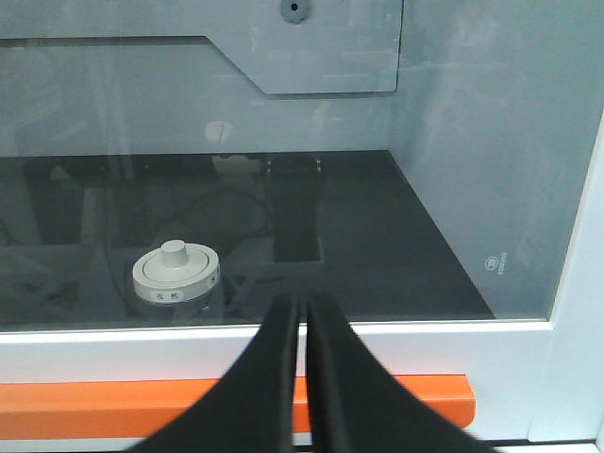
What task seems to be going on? The gripper may be about to handle the white object on the dark surface, but the exact task isn't clear.
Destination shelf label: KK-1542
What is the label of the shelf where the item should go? KK-1542
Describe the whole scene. A low, round white object with a knob on top sits on a dark, shiny surface with pale edging. Smooth grey-blue panels stand behind and to the right, and an orange strip runs along the front. A dark, blurry shape rises from the bottom edge of the view.
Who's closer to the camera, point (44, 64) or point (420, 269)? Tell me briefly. Closer: point (420, 269)
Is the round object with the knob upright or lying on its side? Upright, with its knob on top
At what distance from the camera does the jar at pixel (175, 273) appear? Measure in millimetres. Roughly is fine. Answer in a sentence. Its depth is about 437 mm.
